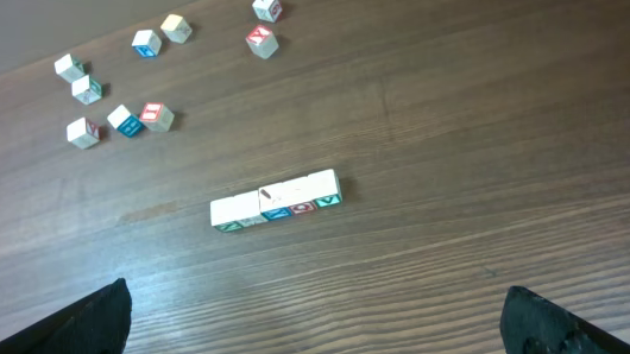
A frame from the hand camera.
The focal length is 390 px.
Query: How much greater is the camera distance to the point at column 56, row 86 than to the point at column 553, row 336 in cm? Roughly is fine. Just the number.
Result: 59
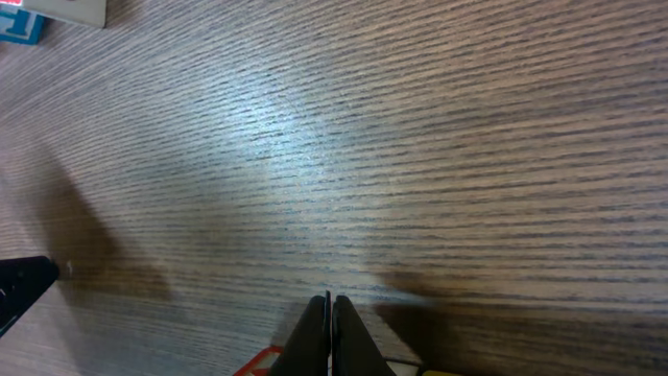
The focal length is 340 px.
Query: How much greater is the camera distance to the point at column 24, row 69 than to the point at column 421, row 290 in cm? Roughly is fine. Just the number.
Result: 9
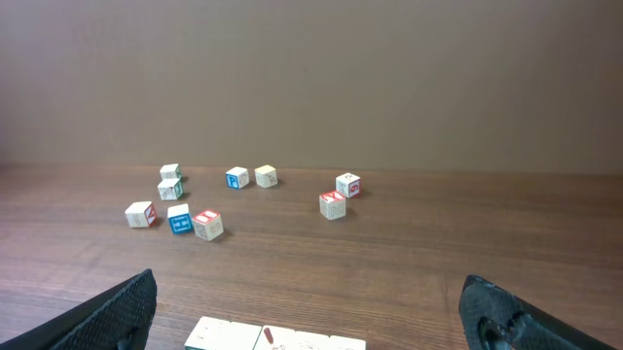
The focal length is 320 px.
Query: How much greater is the camera distance to the point at column 568, row 177 than to the point at column 435, row 277 in cm? Roughly is fine. Just the number.
Result: 19
